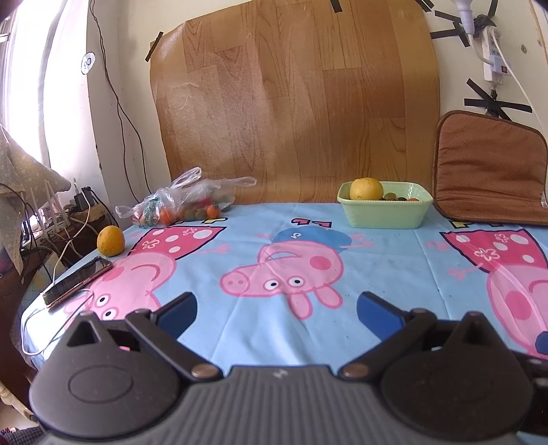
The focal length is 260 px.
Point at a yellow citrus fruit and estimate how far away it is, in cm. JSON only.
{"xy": [365, 188], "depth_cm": 43.1}
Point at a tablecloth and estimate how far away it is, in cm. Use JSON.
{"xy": [387, 274], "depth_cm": 29.8}
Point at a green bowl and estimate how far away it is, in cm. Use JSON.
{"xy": [385, 214], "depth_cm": 39.6}
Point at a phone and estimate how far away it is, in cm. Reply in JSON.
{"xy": [78, 281], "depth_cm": 35.2}
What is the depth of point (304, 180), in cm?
63.2
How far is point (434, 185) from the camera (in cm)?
52.2
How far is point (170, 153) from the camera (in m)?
0.706
